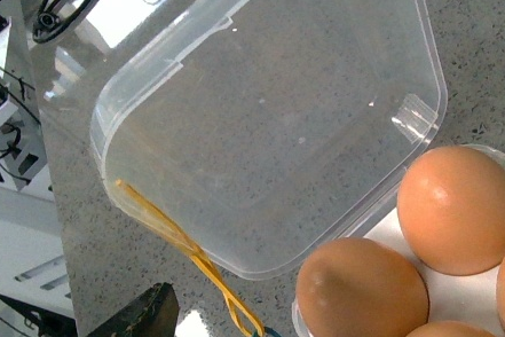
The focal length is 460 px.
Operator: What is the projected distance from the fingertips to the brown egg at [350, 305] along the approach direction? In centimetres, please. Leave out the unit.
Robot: 3.5
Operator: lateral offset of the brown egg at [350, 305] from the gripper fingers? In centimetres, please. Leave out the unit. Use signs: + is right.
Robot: 0.4
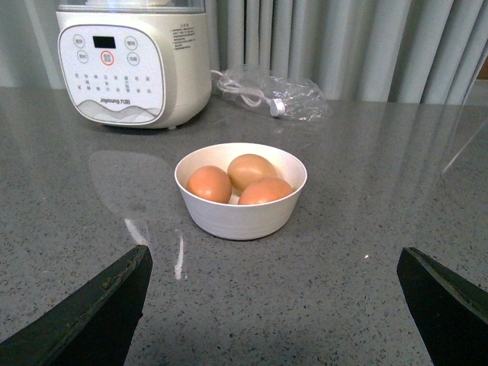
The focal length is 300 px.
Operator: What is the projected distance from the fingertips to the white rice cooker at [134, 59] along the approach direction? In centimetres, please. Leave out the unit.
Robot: 35.5
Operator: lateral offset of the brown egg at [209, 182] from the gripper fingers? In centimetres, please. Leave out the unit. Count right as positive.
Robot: -4.0
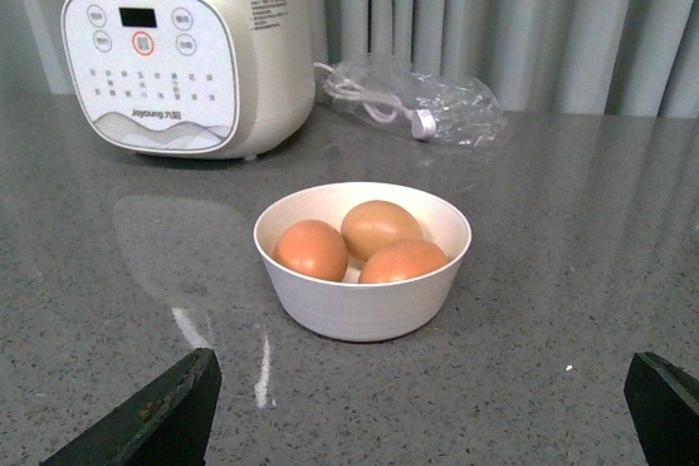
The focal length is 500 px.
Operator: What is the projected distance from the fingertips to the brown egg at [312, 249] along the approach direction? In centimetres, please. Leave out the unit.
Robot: 15.9
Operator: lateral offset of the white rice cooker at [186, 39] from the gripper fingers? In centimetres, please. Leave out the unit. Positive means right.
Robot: -15.9
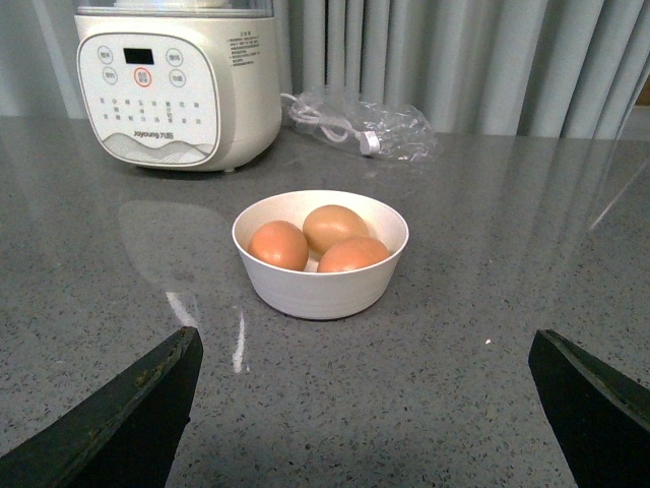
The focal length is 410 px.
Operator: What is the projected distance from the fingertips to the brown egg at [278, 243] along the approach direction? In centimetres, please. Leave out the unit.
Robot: 15.9
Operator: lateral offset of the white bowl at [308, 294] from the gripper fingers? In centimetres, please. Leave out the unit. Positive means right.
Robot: -1.9
